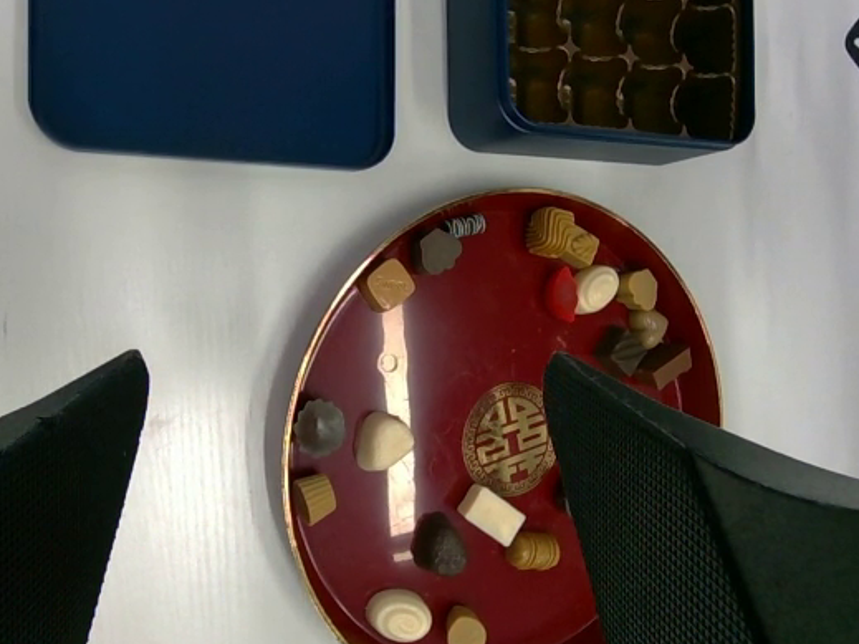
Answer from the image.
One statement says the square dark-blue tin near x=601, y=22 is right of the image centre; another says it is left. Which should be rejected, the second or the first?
The second

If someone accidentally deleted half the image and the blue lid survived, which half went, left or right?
Right

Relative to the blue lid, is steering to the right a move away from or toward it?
Away from

